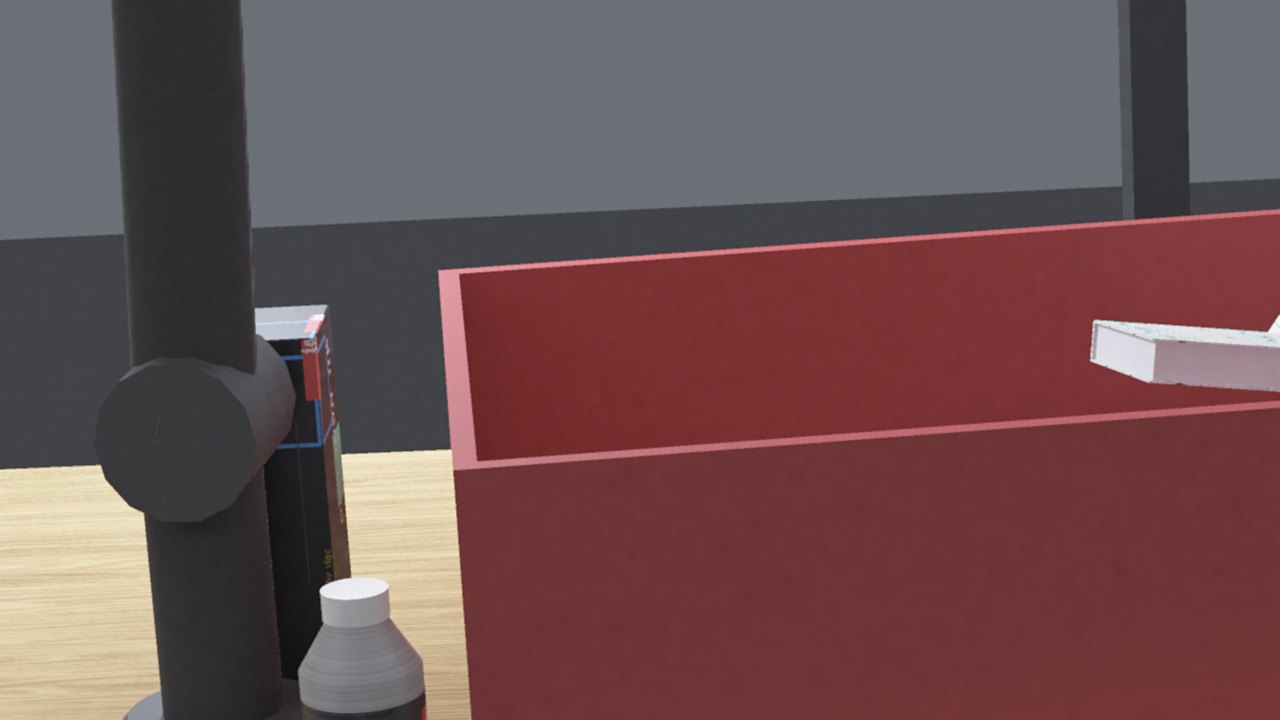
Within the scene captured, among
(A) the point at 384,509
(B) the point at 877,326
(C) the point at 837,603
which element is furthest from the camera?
(A) the point at 384,509

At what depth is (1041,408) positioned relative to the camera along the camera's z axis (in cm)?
192.4

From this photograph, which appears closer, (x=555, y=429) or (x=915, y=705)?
(x=915, y=705)

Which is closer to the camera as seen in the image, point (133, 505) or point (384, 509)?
point (133, 505)

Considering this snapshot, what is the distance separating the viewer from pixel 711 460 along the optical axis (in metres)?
1.512

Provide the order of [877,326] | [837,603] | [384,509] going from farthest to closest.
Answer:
[384,509] > [877,326] > [837,603]

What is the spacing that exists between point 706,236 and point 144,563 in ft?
13.362

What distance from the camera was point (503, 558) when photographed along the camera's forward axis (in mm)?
1516

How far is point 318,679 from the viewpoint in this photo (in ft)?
4.952

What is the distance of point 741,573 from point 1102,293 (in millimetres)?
458

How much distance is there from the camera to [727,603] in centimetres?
152.8

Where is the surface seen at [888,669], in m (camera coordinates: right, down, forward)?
(0.110, 0.138, 1.541)

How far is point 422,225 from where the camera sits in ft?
20.494

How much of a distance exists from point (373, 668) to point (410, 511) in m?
0.542

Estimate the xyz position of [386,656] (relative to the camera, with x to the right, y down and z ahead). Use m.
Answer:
(-0.110, 0.129, 1.510)

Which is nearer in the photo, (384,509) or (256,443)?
(256,443)

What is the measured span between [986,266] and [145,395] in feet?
1.790

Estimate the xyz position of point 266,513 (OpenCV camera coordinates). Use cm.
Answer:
(-17.2, 7.1, 160.0)

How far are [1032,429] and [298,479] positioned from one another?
366 mm

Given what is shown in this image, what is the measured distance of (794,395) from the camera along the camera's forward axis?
191.2 cm

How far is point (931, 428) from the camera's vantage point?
1.524 metres

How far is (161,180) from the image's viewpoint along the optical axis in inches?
60.48

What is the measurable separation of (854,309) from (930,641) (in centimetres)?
39.4
